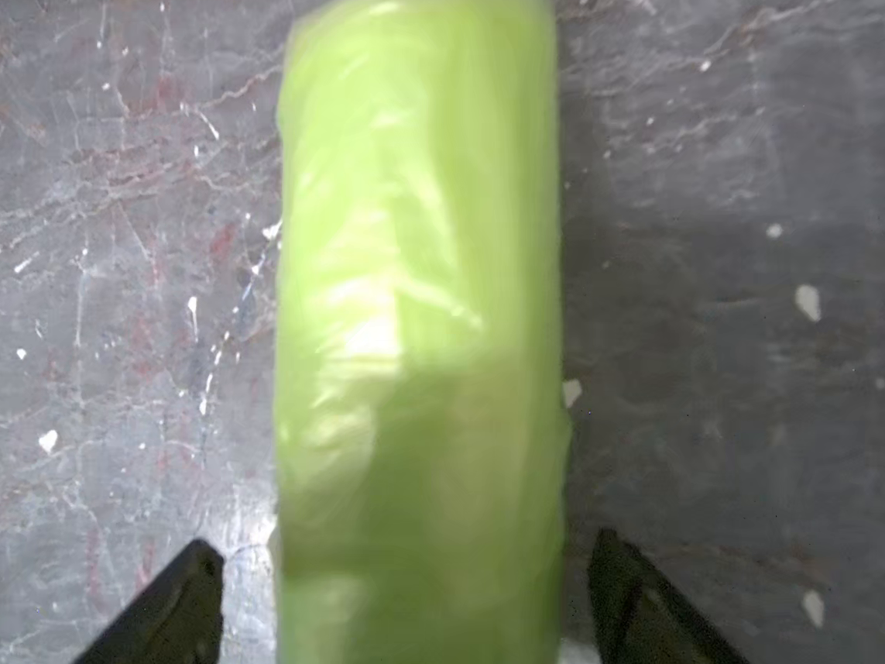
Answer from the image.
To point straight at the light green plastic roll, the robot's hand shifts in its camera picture up.
